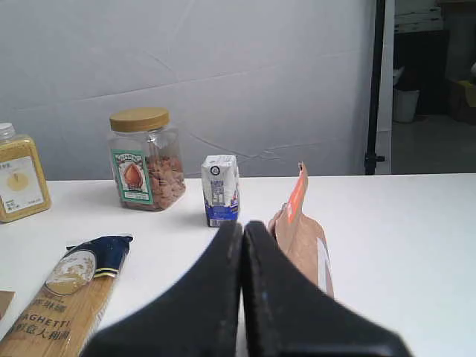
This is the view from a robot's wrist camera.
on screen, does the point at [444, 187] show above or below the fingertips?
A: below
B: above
B
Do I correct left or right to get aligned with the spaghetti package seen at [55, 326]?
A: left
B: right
A
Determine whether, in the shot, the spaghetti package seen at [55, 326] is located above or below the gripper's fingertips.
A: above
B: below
B
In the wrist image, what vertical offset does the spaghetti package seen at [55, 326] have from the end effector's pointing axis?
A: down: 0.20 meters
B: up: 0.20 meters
A
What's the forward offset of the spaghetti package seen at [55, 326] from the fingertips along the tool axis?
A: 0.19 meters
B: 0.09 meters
A
